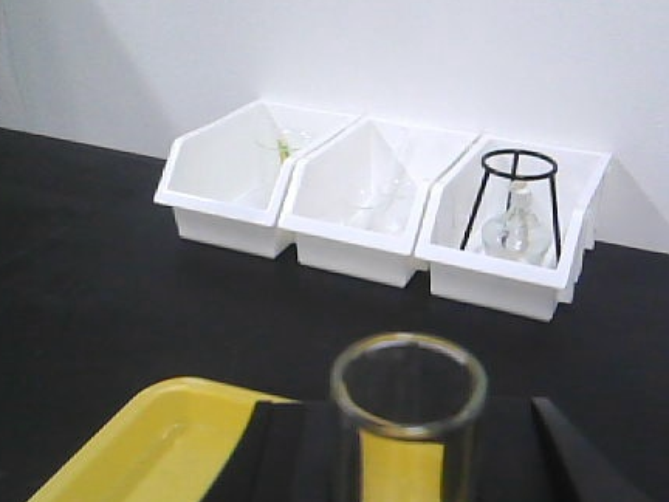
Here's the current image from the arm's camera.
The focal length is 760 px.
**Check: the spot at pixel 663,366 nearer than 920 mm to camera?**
yes

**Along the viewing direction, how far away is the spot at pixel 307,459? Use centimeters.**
roughly 10.0 cm

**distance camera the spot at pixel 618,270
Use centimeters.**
roughly 85.4 cm

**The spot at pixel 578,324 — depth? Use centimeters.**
roughly 75.6 cm

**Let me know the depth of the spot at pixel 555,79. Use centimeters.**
roughly 86.9 cm

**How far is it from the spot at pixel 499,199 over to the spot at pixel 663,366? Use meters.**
roughly 0.240 m

